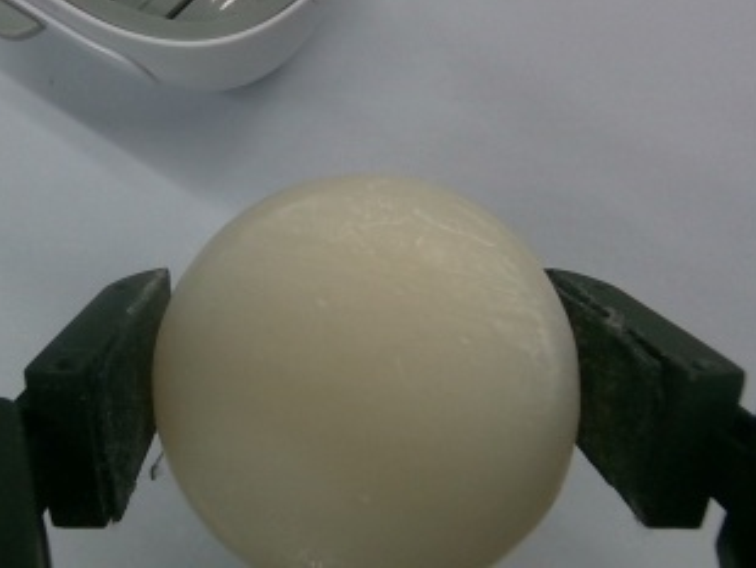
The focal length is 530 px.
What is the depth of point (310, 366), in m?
0.077
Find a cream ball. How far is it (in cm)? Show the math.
Location: (367, 359)
Opposite edges: (154, 371), (576, 371)
Size in pixels = 576 − 154 = 422 px
Real size ≈ 6.5 cm
Distance = focal length × real size / size in pixels = 530 × 6.5 / 422 = 8.2 cm
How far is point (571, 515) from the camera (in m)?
0.149
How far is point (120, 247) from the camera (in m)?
0.170
